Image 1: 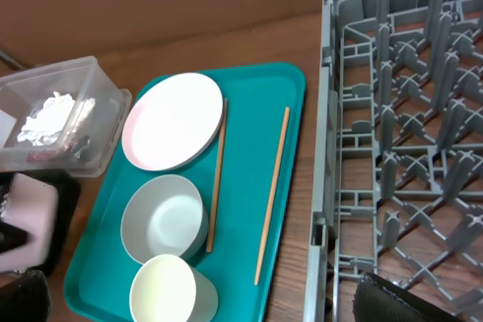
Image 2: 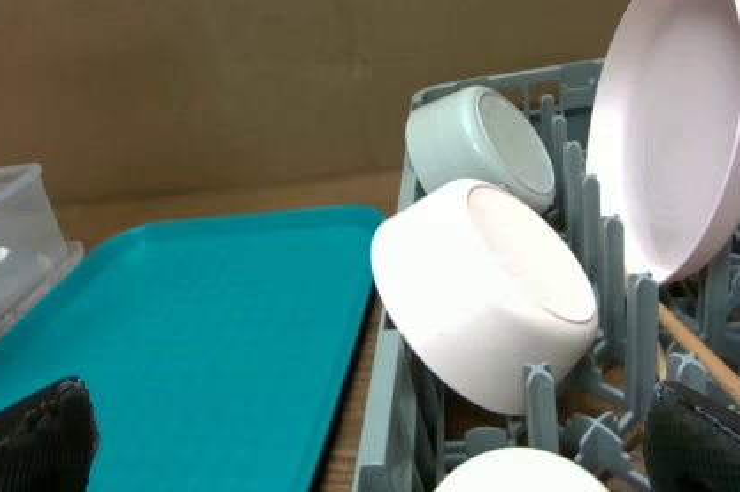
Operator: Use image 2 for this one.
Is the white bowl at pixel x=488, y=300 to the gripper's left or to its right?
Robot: right
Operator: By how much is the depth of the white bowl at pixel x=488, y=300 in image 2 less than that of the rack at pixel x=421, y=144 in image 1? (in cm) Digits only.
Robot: 11.5
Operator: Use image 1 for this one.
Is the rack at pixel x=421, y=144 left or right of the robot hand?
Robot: right
